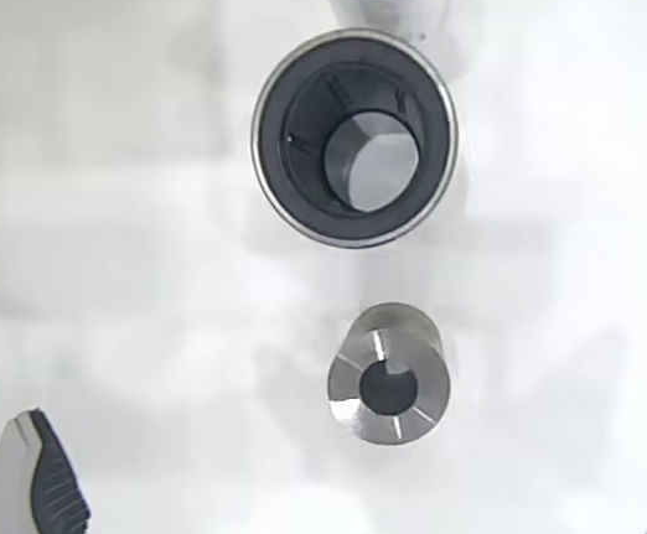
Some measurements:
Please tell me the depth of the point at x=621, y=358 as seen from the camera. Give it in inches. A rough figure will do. 8 in
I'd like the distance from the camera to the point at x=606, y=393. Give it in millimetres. 213 mm
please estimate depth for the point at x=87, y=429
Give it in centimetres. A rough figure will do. 25 cm
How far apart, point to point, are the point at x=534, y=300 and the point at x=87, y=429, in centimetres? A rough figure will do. 19 cm
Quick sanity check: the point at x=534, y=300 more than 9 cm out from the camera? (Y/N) Y
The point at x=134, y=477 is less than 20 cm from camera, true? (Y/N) N
